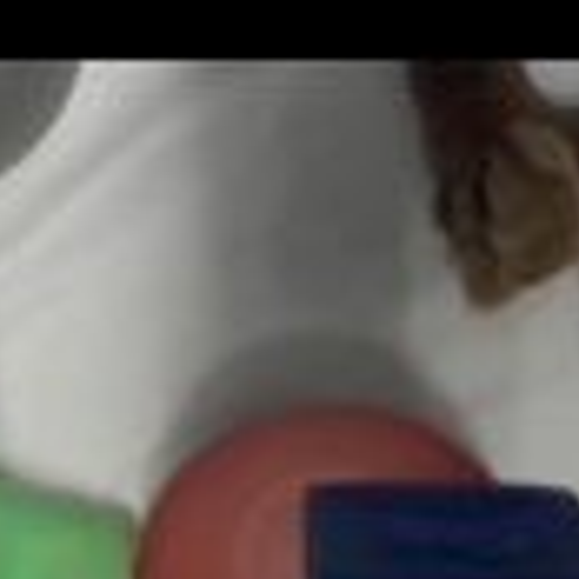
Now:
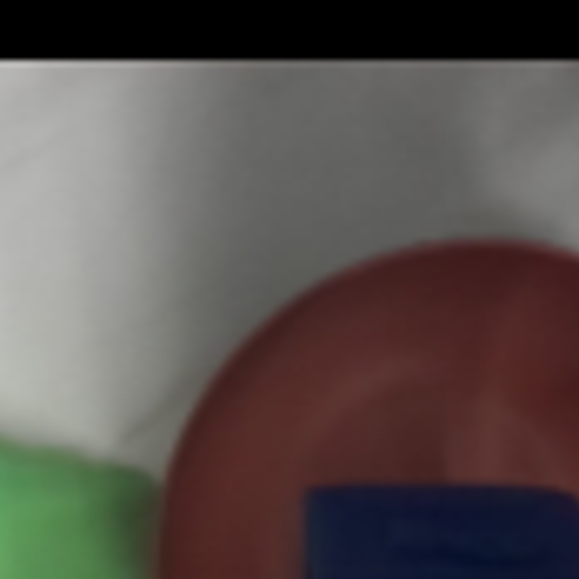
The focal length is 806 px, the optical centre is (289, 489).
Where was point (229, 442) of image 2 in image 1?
[182, 507]
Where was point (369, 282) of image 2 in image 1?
[273, 417]
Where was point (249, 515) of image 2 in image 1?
[195, 550]
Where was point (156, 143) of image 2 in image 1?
[142, 288]
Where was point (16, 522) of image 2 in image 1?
[41, 553]
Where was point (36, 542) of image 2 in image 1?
[54, 565]
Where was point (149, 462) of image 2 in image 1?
[130, 504]
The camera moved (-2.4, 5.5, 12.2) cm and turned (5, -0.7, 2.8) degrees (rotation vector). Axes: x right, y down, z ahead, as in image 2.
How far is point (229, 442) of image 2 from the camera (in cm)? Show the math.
Match in image 1: (182, 507)
Lens distortion: small
Without the rotation = (182, 507) rotated by (-5, 0.7, -2.8) degrees = (194, 583)
Shift in y = 583 − 442 = 141 px
Pixels from centre = 583 − 489 = 94 px
Depth = (focal length × move down − pixels from centre × move ahead) ÷ shift = (806 × 5.5 − 94 × 12.2) ÷ 141 = (4433 − 1146.8) ÷ 141 = 3286.2 ÷ 141 = 23.3 cm
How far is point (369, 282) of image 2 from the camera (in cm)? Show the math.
Match in image 1: (273, 417)
Lens distortion: small
Without the rotation = (273, 417) rotated by (-5, 0.7, -2.8) degrees = (281, 488)
Shift in y = 488 − 282 = 206 px
Pixels from centre = 488 − 489 = -1 px
Depth = (focal length × move down − pixels from centre × move ahead) ÷ shift = (806 × 5.5 − (-1) × 12.2) ÷ 206 = (4433 − (-12.2)) ÷ 206 = 4445.2 ÷ 206 = 21.6 cm
